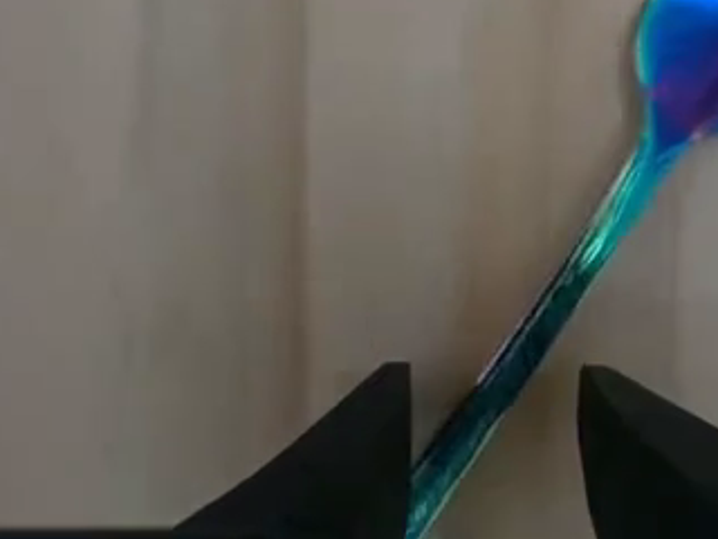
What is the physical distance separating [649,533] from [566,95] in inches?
2.51

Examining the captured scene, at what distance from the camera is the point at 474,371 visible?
11.2 cm

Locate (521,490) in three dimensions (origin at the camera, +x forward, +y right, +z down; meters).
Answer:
(0.112, 0.026, 0.035)

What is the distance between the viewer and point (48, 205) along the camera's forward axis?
0.378 feet

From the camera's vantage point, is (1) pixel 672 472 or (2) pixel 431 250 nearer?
(1) pixel 672 472

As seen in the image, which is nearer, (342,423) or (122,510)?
(342,423)

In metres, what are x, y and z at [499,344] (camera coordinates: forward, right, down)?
(0.111, 0.022, 0.012)

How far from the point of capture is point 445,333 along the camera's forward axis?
0.366ft

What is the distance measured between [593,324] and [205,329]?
6.0 centimetres

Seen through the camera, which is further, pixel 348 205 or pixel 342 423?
pixel 348 205

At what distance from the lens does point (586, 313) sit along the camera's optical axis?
110 millimetres

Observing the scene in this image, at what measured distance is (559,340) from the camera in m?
0.110

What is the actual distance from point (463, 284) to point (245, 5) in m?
0.053

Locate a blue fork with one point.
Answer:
[624, 205]

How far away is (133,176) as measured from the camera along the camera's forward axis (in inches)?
4.48

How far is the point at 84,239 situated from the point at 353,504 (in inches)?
2.74

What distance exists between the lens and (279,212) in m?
0.112

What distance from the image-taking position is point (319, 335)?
0.371 feet
